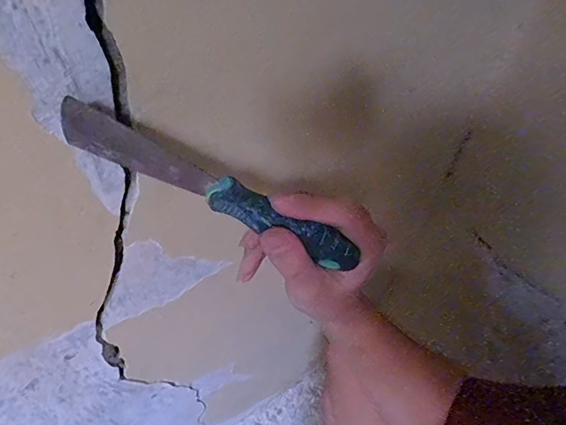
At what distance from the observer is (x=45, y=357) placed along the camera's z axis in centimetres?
38.1

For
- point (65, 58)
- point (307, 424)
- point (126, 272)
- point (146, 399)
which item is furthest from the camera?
point (307, 424)

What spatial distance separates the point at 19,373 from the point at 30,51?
320 millimetres

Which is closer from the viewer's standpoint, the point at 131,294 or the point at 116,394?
the point at 131,294

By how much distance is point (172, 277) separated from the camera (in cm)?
40.4

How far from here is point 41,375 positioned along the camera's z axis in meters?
0.394

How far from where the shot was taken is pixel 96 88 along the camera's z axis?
229 mm

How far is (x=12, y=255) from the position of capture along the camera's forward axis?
0.281 meters

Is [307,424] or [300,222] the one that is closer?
[300,222]

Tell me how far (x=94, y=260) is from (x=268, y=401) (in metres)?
0.839

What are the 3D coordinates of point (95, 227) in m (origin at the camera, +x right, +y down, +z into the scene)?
(-0.144, 0.012, 0.301)

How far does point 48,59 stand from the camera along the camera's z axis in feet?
0.674

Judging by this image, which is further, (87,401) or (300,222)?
(87,401)

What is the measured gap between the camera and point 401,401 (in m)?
0.411

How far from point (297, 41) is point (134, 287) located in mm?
276

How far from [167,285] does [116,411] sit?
275 millimetres

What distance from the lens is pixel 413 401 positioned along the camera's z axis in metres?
0.406

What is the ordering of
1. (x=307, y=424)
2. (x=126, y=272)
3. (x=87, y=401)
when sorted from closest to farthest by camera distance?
(x=126, y=272), (x=87, y=401), (x=307, y=424)

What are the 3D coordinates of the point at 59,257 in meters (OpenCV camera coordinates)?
(-0.173, 0.035, 0.304)

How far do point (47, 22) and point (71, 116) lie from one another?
4.7 cm

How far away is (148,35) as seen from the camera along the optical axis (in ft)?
0.766

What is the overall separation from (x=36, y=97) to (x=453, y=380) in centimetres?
41.1

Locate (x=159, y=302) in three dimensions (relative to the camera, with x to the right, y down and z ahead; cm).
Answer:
(-13.2, 9.6, 41.9)
